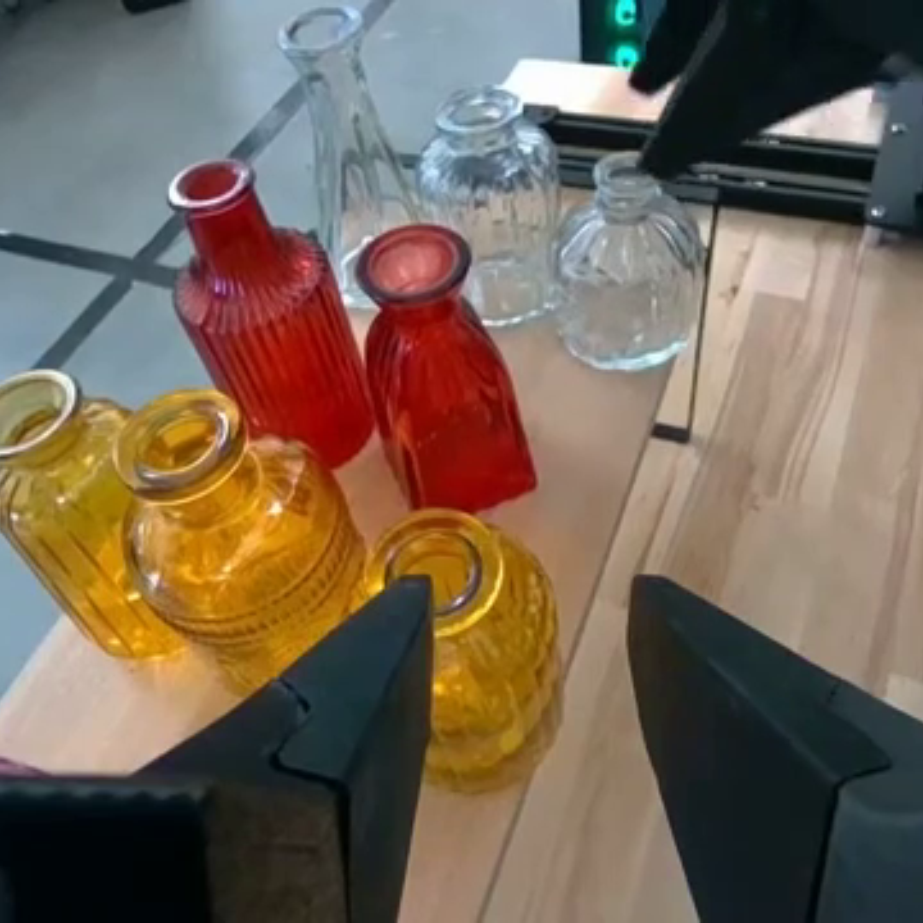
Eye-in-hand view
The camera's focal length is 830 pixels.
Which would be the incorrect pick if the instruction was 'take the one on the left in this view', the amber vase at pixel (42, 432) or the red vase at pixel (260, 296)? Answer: the red vase
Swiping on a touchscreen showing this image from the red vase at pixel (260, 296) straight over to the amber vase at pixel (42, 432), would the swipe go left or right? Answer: left
